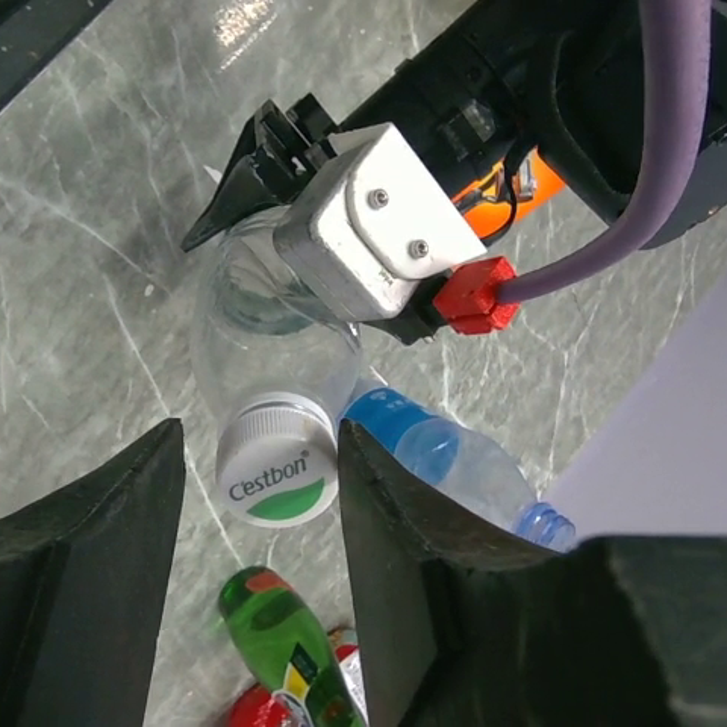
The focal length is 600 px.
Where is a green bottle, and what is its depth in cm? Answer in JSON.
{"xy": [279, 636], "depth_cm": 46.2}
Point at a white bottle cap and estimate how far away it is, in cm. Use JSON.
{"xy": [276, 447], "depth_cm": 14.8}
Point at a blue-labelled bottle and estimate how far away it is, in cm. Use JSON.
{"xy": [455, 458], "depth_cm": 39.1}
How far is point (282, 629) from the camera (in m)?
0.466
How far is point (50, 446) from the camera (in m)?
0.402
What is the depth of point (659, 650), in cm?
3.0
